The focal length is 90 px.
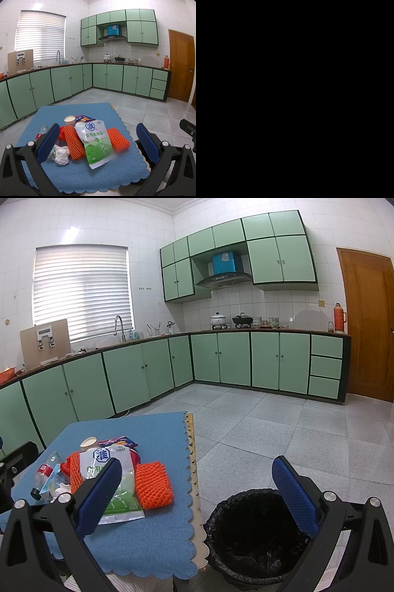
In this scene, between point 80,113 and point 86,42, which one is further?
point 86,42

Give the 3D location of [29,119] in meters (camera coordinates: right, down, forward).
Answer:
(-1.174, 0.365, 1.245)

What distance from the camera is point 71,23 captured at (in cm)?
206.2

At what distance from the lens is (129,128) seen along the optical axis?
3.713 ft

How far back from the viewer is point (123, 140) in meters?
0.314

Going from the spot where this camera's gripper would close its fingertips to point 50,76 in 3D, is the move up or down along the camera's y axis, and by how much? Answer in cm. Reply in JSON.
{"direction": "up", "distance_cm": 44.3}

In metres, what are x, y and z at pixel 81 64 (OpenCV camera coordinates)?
(-0.408, -0.852, 2.205)

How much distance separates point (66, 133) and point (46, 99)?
1.552 metres

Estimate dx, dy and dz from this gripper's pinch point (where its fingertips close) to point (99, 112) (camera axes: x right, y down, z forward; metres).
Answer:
(0.007, 0.053, 0.437)

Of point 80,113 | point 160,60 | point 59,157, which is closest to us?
point 59,157

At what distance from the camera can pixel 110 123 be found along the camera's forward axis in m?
0.461

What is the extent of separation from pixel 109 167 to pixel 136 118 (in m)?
1.238

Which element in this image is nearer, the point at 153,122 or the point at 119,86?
the point at 153,122

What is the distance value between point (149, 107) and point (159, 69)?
893 millimetres

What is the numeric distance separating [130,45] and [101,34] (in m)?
0.985

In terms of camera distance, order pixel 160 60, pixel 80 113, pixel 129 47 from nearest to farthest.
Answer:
pixel 80 113
pixel 160 60
pixel 129 47

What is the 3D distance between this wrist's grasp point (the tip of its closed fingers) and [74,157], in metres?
0.219

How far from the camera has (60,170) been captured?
220 millimetres

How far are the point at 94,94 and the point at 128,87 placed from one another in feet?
2.864

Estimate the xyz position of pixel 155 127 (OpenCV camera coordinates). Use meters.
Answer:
(0.828, 0.422, 1.088)

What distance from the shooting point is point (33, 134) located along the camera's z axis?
0.362 metres

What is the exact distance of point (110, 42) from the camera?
2566 mm

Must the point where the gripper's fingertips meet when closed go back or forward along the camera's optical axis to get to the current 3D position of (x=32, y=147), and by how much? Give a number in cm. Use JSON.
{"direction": "back", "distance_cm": 7.2}

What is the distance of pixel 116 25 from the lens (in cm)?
199.2

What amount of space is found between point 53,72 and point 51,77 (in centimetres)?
12.0

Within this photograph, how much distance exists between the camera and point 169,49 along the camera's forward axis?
1709 mm

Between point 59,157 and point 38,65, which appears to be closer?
point 59,157
